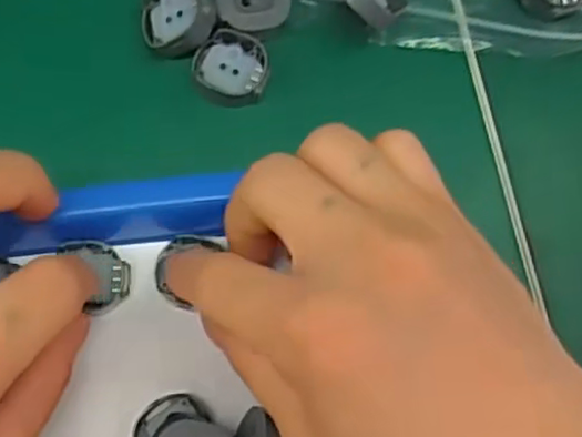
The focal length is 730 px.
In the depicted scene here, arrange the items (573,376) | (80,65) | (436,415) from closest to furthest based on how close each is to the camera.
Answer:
(436,415) < (573,376) < (80,65)

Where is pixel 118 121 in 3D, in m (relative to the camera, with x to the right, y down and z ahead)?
(-0.067, -0.037, 0.274)

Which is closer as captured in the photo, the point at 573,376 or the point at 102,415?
the point at 573,376

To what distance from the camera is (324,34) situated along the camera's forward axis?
0.293 meters

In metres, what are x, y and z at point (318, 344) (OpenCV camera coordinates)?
(0.006, 0.031, 0.182)

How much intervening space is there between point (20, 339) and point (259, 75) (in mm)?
138

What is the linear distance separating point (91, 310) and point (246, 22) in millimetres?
122

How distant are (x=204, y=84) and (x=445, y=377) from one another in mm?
148

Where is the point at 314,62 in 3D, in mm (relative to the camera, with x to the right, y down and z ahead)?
(8, -61, 291)

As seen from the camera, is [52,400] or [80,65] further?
[80,65]

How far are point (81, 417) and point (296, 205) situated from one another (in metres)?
0.114

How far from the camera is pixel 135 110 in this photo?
0.275 m

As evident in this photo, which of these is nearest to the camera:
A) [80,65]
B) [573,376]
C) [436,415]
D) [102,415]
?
[436,415]

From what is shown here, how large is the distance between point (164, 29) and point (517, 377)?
0.173 m

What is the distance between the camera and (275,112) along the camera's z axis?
0.284 meters

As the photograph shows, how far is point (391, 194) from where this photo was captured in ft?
0.686

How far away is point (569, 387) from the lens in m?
0.203

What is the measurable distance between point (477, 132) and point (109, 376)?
0.166 meters

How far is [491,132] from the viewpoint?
0.293m

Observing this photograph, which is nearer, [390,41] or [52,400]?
[52,400]

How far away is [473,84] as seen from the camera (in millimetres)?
297

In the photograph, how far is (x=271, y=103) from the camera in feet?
0.931

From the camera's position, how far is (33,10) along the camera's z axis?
277 millimetres
